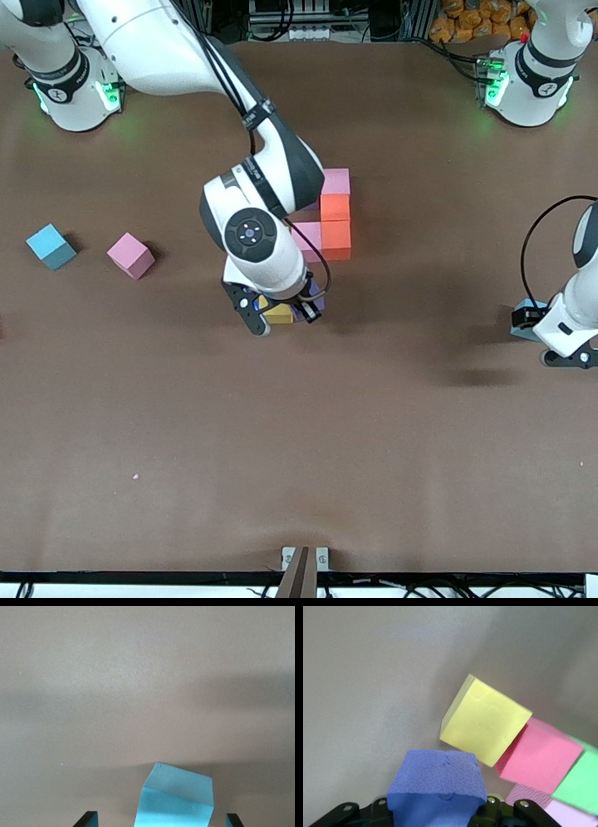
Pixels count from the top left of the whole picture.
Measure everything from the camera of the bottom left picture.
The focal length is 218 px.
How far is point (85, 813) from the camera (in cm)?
14.3
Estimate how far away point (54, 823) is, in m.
0.272
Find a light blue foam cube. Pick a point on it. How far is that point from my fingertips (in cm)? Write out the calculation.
Where the fingertips would meet: pixel (162, 824), depth ≈ 16.4 cm
Light blue foam cube: pixel (174, 813), depth ≈ 18.2 cm
Ahead = object depth − fingertip depth = 18.2 − 16.4 = 1.8 cm
Right of the fingertips ≈ 0.9 cm
Down from the fingertips ≈ -0.3 cm
Distance = √(ahead² + right² + down²) = √(1.8² + 0.9² + (-0.3)²) = 2.0 cm
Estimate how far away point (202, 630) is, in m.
0.194
